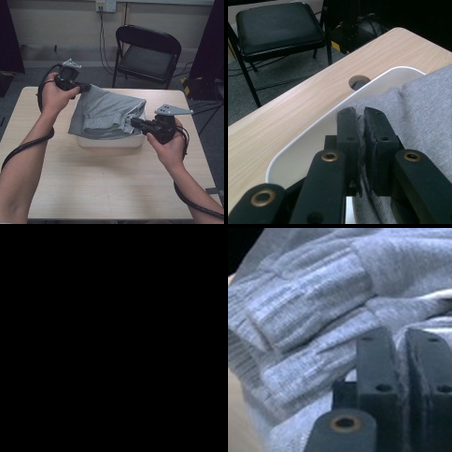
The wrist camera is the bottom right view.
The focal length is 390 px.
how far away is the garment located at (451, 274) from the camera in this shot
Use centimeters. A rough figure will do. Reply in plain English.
Looking through the camera, the garment located at (451, 274) is about 15 centimetres away.
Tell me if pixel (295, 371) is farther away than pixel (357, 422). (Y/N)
Y
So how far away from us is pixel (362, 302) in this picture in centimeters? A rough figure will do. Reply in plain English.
From the lens, pixel (362, 302) is about 17 centimetres away.
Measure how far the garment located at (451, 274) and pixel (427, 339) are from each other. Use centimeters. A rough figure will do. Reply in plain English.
Pixel (427, 339) lies at a distance from the garment located at (451, 274) of about 6 centimetres.
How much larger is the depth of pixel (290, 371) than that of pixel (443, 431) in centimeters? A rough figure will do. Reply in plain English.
Compared with pixel (443, 431), pixel (290, 371) is farther from the lens by 8 centimetres.
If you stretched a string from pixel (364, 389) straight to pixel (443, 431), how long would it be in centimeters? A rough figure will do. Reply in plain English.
Taking depth into account, pixel (364, 389) and pixel (443, 431) are 2 centimetres apart.
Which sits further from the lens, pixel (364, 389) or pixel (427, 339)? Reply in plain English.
Of pixel (427, 339) and pixel (364, 389), the more distant from the viewpoint is pixel (427, 339).
